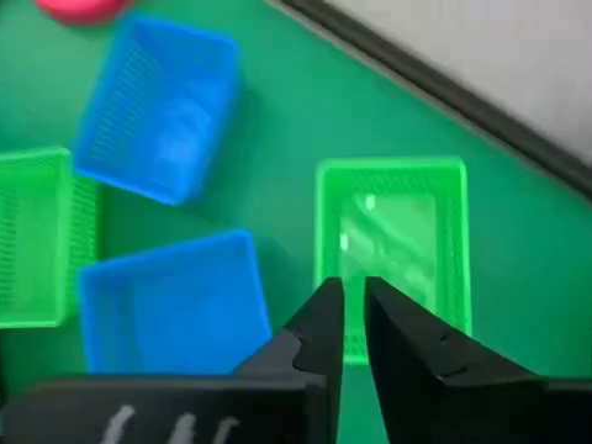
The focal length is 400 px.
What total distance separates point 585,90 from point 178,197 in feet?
1.189

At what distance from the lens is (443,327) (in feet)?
0.240

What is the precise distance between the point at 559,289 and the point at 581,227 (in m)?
0.056

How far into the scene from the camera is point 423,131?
360 millimetres

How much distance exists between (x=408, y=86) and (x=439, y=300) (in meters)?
0.195

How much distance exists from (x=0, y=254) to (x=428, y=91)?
0.431 m

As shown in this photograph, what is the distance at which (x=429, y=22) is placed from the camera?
372mm

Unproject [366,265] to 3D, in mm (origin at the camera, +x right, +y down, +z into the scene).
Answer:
(63, 39, 352)

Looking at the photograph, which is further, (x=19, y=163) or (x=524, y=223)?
(x=19, y=163)

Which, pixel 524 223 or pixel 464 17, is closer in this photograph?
pixel 524 223

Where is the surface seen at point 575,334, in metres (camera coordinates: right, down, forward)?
(0.229, 0.093, 0.314)

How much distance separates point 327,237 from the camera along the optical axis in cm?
32.5

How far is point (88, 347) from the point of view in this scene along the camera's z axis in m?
0.322

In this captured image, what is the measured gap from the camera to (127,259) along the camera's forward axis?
0.331 metres

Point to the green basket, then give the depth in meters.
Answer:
(392, 234), 0.351 meters

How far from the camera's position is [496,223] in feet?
1.107

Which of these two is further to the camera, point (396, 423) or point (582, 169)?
point (582, 169)

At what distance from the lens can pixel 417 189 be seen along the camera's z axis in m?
0.339
